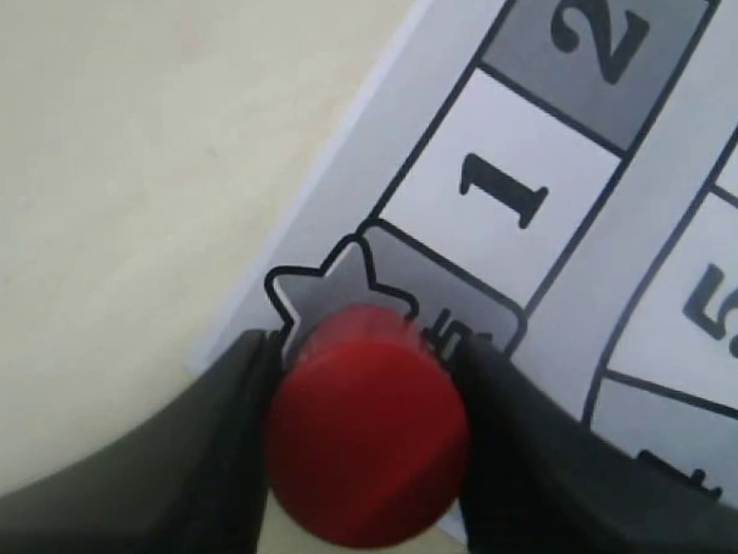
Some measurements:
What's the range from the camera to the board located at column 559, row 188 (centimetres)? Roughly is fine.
15 centimetres.
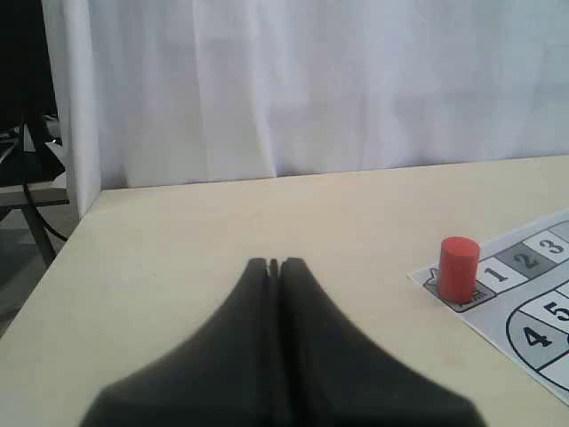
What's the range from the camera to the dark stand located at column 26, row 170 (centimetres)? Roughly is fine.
78 centimetres.
